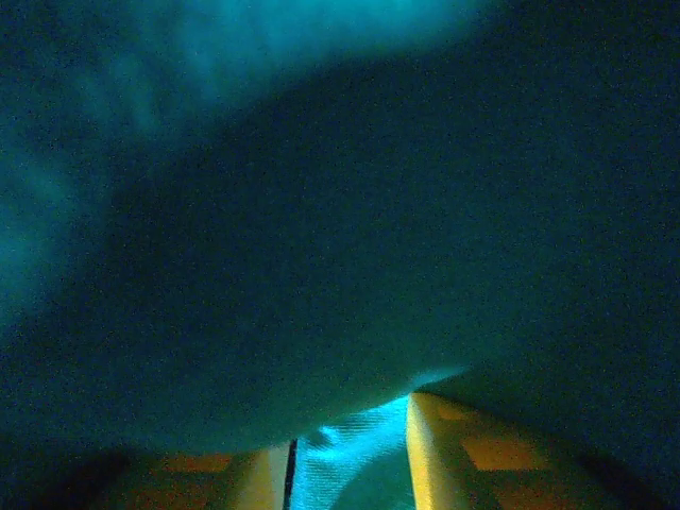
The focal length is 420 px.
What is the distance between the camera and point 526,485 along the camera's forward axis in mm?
58

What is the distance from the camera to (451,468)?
6.1cm

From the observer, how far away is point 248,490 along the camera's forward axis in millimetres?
60

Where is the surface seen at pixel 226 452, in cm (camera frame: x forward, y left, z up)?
(6.9, 1.9, -3.2)

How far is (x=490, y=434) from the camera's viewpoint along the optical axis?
7.1 centimetres

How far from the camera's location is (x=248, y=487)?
0.198ft

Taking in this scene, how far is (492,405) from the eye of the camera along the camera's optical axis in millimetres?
80

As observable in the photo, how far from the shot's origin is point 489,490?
5.6 cm

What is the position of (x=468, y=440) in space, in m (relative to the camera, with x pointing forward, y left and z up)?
(0.069, -0.021, -0.030)

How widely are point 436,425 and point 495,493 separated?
0.02 m

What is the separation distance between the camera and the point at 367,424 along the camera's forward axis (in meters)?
0.12

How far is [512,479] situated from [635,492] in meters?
0.01

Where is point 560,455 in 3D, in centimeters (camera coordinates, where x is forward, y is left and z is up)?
(6.3, -3.4, -3.0)

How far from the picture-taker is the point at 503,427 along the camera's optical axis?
0.239 feet
